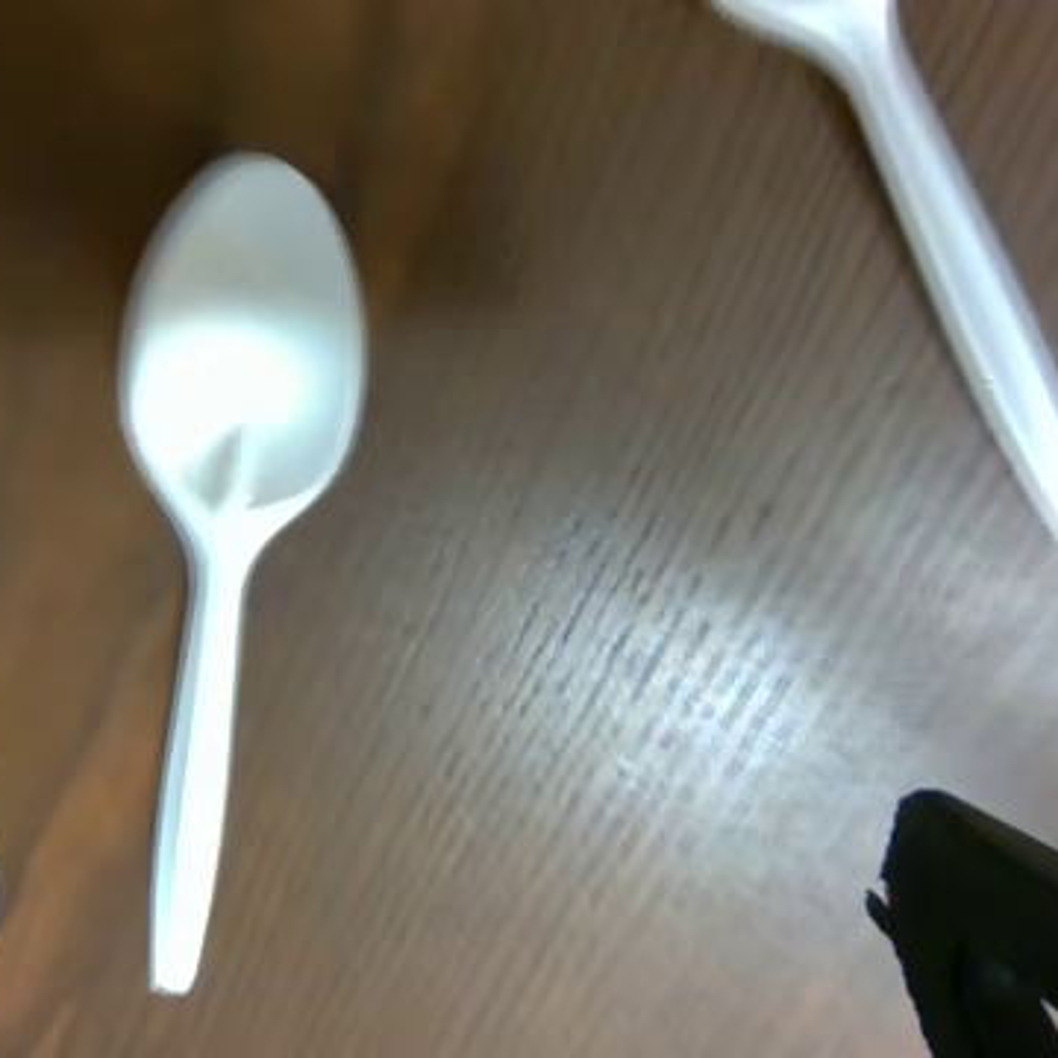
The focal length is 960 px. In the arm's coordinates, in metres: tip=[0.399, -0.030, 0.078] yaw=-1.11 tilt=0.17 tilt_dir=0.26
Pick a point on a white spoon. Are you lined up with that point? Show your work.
White spoon: pixel (242, 342)
Spot straight below the gripper: (407, 590)
Offset right in the picture ~ -0.027 m
Offset up in the picture ~ 0.047 m
Picture right, in the arm's axes = (cos(yaw), sin(yaw)) = (cos(-1.11), sin(-1.11)) = (0.445, -0.896)
Picture up, in the arm's axes = (-sin(yaw), cos(yaw)) = (0.896, 0.445)
Move = offset right * picture right + offset up * picture up = -0.027 * (0.445, -0.896) + 0.047 * (0.896, 0.445) = (0.030, 0.045) m
Target = tip + move = (0.399, -0.030) + (0.030, 0.045) = (0.429, 0.015) m
Length of the move = sqrt(0.030**2 + 0.045**2) = 0.054 m
Lined up (within 0.02 m)? 0.054 >= 0.02, so no
